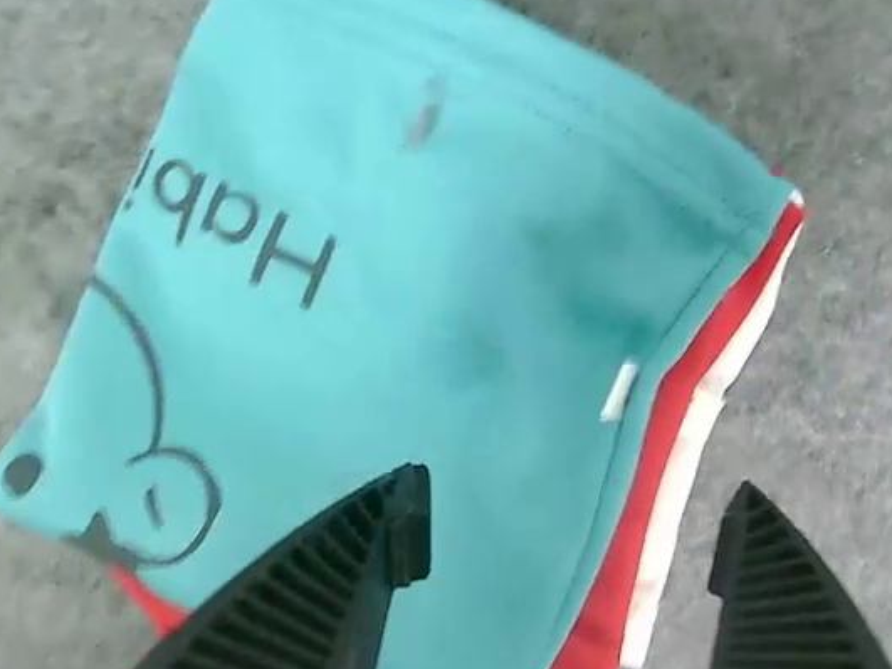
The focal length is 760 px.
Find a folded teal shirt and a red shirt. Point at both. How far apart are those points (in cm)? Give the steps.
Folded teal shirt: pixel (404, 263), depth ≈ 19.0 cm
Red shirt: pixel (721, 342), depth ≈ 19.8 cm
Gap in the image plane ≈ 8.4 cm
Depth gap = 19.8 − 19.0 = 0.8 cm
Total distance = √(gap in the image plane² + depth gap²) = √(8.4² + 0.8²) = 8.4 cm
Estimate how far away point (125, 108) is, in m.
0.210
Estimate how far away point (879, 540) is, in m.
0.271
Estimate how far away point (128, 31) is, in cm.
20.6
